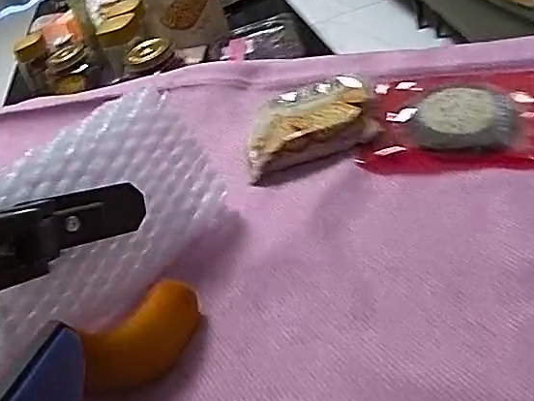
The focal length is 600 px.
Query: If the robot exchanged the positions of the orange at (143, 349) and the red snack packet at (458, 121), would the orange at (143, 349) appear on the left or right of the red snack packet at (458, 121)?
1. left 2. right
Result: 2
Query: From the camera's viewpoint, should the red snack packet at (458, 121) be moved right or left to close the sideways gap to the cracker packet at (312, 126)?
1. left 2. right
Result: 1
Query: Putting the orange at (143, 349) and the cracker packet at (312, 126) in a lunchbox without changing their sideways order in the image, on which side does the cracker packet at (312, 126) end up: left or right?
1. left 2. right
Result: 2
Query: If you slide a sheet of paper up over the printed photo from its bottom edge, which of the orange at (143, 349) or the red snack packet at (458, 121) gets hidden first?
1. the red snack packet 2. the orange
Result: 2
